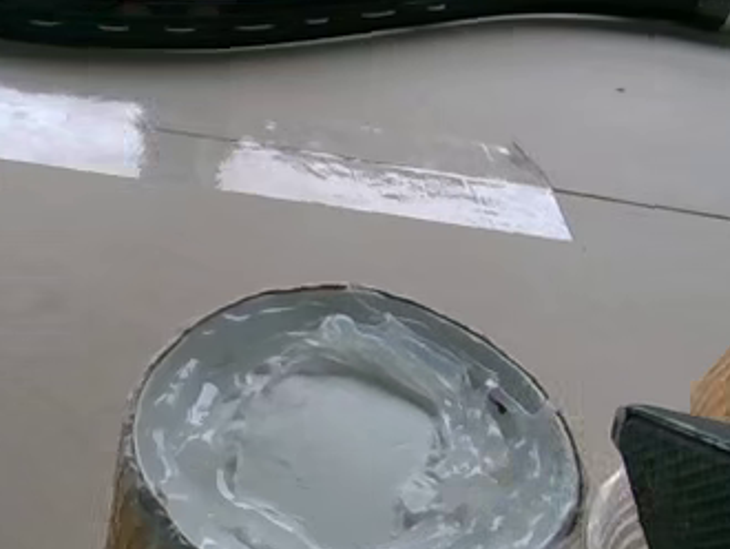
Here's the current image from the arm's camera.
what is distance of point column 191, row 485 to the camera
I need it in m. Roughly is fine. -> roughly 0.09 metres
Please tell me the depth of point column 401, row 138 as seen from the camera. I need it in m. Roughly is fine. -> roughly 0.30 metres
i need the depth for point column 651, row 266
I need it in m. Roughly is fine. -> roughly 0.26 metres
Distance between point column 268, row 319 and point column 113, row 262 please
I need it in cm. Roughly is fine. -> roughly 12 centimetres
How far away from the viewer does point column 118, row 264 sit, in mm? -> roughly 215 millimetres
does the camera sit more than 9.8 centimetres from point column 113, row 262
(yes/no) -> yes
